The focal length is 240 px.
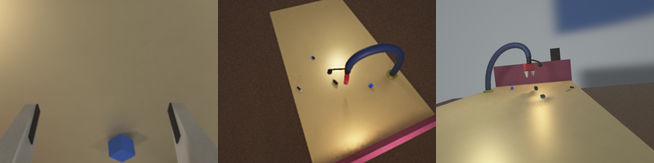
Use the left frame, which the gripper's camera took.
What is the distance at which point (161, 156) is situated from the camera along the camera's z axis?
0.411m

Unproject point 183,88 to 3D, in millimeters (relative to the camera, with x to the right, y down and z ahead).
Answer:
(89, 8, 293)

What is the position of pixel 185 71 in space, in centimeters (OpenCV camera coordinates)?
(8.4, -1.1, 27.2)

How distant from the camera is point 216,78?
0.931ft

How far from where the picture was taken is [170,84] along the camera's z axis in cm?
28.6

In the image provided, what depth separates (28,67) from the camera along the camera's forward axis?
0.254 meters

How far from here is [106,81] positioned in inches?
10.90

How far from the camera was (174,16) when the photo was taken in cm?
22.0

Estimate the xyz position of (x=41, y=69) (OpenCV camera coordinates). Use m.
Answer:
(-0.073, -0.013, 0.257)

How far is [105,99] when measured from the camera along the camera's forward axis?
0.299 m

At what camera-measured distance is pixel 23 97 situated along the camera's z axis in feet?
0.944

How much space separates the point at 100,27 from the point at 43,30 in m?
0.054

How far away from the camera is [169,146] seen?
1.272 feet
